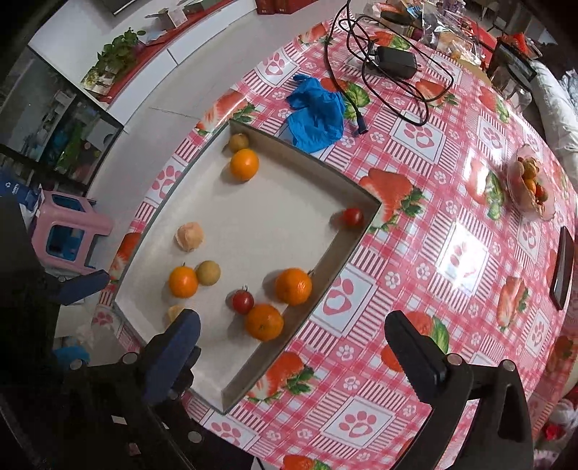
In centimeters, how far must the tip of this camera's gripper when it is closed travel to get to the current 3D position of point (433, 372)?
8.7

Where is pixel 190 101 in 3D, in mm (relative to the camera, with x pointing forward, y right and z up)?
(967, -566, 823)

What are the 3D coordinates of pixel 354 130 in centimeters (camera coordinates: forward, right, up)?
(25.3, 8.3, 15.2)

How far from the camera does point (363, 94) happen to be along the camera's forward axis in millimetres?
260

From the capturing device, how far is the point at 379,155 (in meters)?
0.244

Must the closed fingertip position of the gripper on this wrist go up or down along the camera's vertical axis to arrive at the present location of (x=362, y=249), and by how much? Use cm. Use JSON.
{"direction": "up", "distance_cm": 3.4}

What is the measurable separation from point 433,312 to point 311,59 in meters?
0.421

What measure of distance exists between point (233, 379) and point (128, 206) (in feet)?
3.646

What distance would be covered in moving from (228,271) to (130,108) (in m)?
1.441

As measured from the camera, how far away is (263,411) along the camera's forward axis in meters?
0.215

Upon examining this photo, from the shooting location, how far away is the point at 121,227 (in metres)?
0.913

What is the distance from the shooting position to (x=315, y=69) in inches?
10.89

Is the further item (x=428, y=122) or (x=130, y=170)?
(x=130, y=170)

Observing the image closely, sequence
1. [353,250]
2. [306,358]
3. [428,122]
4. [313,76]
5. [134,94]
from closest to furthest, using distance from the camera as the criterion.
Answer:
[353,250]
[306,358]
[428,122]
[313,76]
[134,94]

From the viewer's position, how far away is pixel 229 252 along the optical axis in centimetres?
24.4

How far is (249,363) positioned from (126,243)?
0.718ft

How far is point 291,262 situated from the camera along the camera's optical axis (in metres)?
0.235

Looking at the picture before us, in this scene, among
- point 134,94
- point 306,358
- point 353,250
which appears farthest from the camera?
point 134,94

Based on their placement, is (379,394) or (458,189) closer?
(379,394)

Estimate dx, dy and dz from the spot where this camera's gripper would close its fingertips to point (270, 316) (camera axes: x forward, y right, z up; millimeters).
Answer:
(75, -21, -30)

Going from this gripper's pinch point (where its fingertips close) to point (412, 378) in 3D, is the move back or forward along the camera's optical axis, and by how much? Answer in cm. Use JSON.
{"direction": "back", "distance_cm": 5.5}

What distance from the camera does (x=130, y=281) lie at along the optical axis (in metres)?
0.242

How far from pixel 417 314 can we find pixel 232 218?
0.785ft

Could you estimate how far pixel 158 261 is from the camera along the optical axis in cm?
25.4

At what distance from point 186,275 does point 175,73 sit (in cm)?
162.0

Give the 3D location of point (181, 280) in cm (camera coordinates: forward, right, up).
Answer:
(21.6, -11.7, -3.5)

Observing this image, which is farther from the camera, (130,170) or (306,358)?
(130,170)
